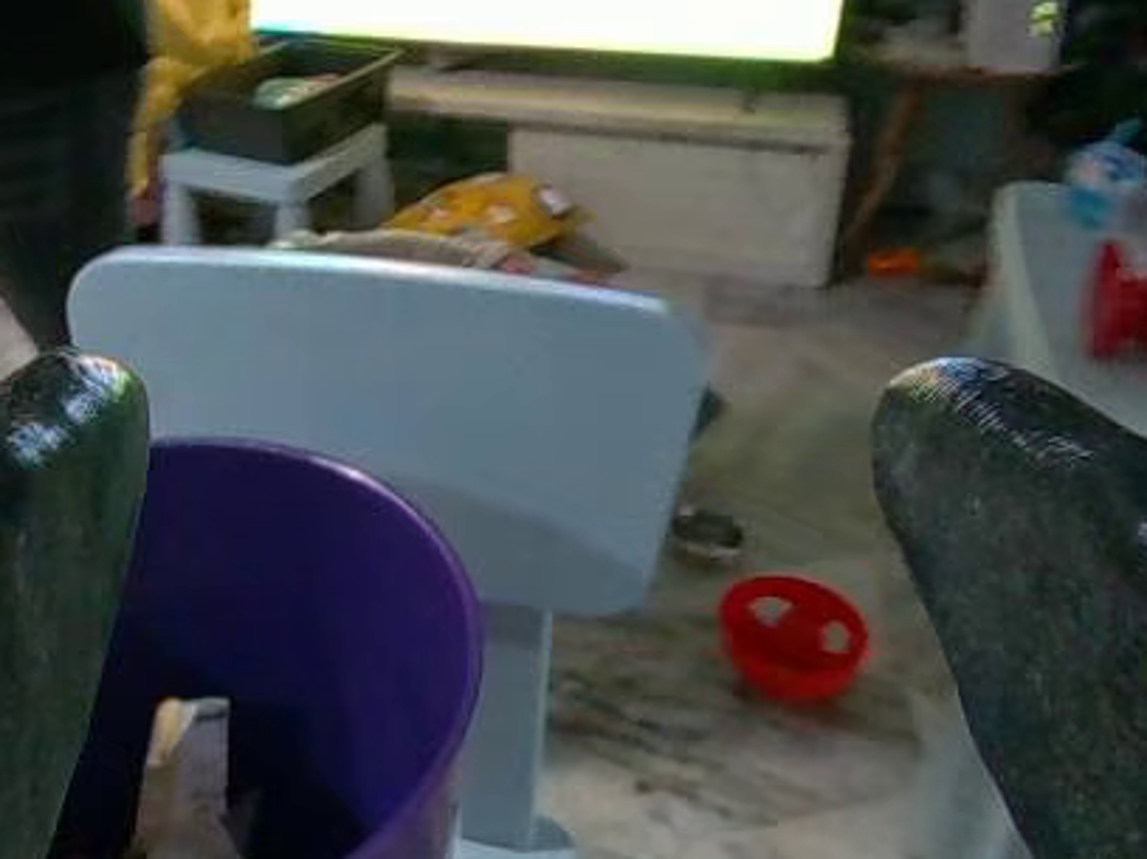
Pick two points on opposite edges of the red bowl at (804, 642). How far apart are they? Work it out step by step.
Real span ≈ 14.3 cm
Edges: (722, 642), (869, 642)
Apparent span = 869 - 722 = 147 px
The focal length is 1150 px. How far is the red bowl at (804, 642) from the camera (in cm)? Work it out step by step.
Distance from the camera = focal length · real span / apparent span = 1150 · 14.3 / 147 = 111.9 cm
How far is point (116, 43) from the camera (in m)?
0.90
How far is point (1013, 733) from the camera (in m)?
0.08
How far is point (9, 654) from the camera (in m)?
0.07
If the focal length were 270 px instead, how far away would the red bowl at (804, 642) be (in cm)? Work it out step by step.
Distance from the camera = focal length · real span / apparent span = 270 · 14.3 / 147 = 26.3 cm
